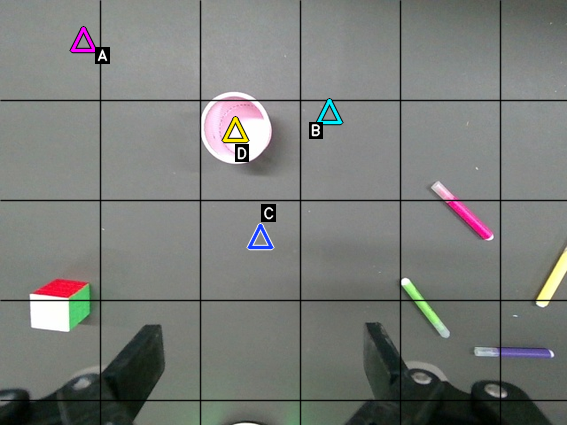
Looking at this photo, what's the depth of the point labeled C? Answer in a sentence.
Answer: Seen from the camera, the point labeled C lies at a depth of 568 millimetres.
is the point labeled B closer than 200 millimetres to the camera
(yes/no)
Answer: no
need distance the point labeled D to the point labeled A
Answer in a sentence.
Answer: The segment joining the point labeled D and the point labeled A has a length of 261 millimetres.
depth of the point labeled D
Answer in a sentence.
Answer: Seen from the camera, the point labeled D lies at a depth of 531 millimetres.
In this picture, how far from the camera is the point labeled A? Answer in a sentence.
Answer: The distance between the lens and the point labeled A is 509 millimetres.
